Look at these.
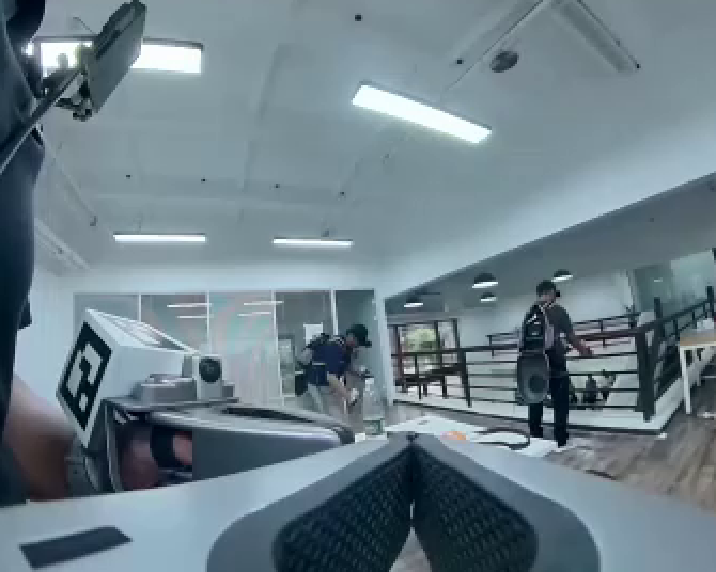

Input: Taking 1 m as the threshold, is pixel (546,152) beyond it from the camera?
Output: Yes
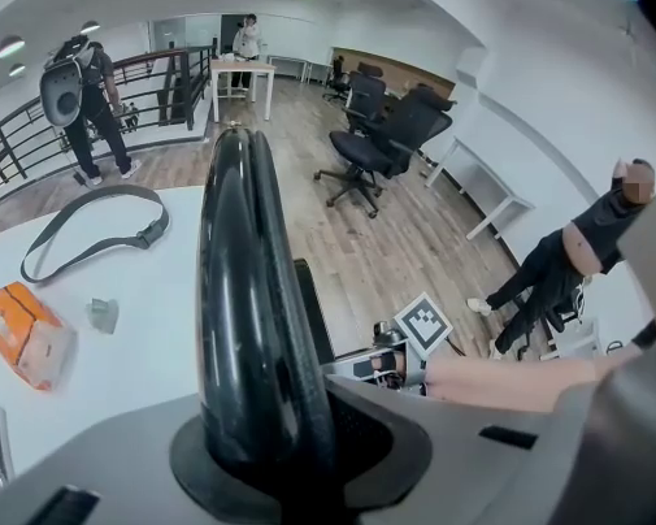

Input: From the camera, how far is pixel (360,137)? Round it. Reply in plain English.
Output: Pixel (360,137) sits about 1.5 m away.
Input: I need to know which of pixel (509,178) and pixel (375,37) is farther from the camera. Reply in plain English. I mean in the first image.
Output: Pixel (509,178), I'd say.
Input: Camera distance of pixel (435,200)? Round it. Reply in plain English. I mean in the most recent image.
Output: It's roughly 2.4 m from the lens.
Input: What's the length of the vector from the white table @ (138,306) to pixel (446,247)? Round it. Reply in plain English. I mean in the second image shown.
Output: Best guess: 2.2 m.
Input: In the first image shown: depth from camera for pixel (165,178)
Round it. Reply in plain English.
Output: Somewhere near 4.0 m.
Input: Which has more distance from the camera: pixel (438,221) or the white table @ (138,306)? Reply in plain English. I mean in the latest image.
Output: pixel (438,221)
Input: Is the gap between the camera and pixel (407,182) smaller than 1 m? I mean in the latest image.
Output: No
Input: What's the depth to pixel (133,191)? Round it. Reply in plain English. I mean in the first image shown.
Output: I'd say 4.2 m.
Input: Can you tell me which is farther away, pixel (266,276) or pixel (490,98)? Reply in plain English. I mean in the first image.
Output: Pixel (266,276) is the more distant one.
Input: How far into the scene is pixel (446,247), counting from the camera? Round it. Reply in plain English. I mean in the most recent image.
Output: 1.9 m, roughly.
